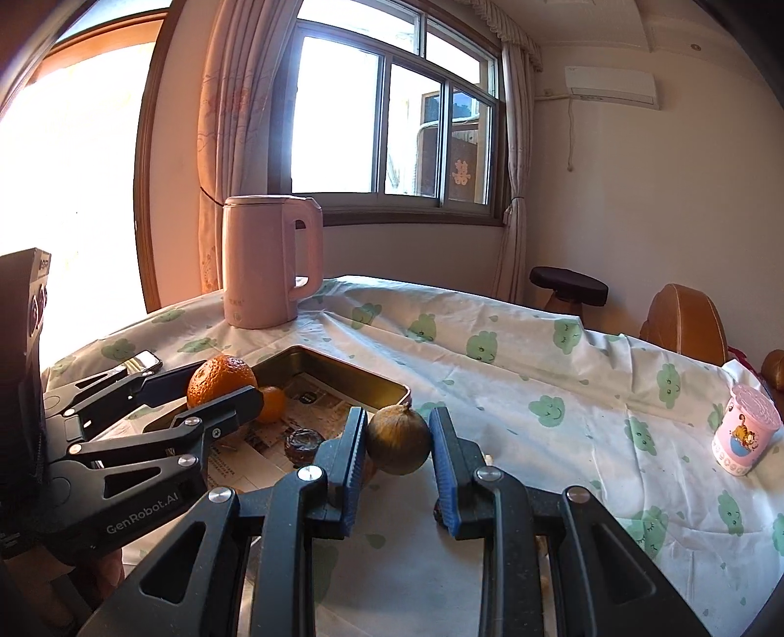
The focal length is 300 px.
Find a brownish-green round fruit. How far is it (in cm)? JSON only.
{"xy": [398, 434], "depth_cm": 10.4}
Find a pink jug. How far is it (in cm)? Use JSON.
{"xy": [262, 290], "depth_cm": 44.5}
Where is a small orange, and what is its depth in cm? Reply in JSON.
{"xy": [221, 375], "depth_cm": 14.2}
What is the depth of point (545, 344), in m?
0.372
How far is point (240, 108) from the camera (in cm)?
70.1
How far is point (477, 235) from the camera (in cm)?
199.2
